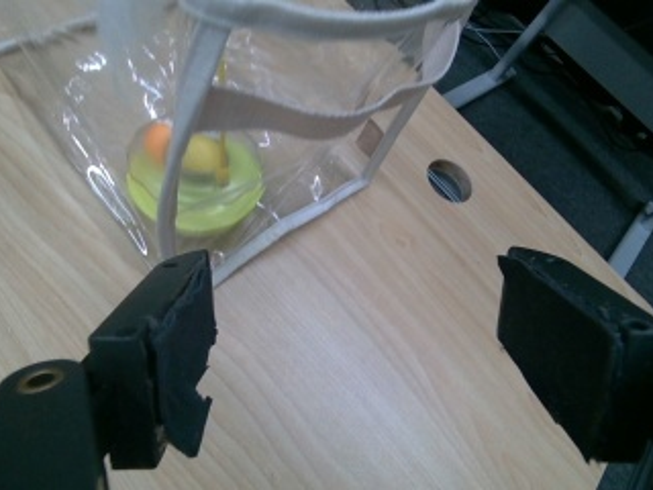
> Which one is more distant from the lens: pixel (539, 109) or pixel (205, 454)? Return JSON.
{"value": "pixel (539, 109)"}
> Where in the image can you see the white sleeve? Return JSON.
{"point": null}
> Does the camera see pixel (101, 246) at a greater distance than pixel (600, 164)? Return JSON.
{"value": false}
